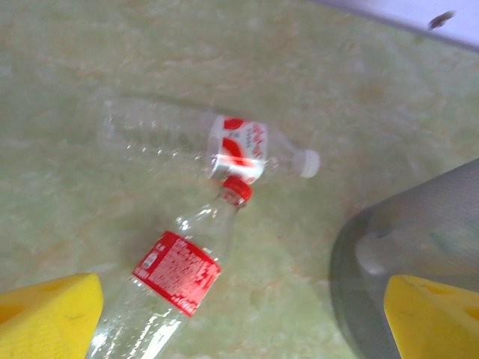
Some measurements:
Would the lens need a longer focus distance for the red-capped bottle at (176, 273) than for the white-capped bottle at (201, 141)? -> no
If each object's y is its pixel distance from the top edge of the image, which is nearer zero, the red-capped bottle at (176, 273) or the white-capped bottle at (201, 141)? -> the white-capped bottle
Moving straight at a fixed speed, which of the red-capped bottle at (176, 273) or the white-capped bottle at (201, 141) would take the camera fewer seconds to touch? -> the red-capped bottle
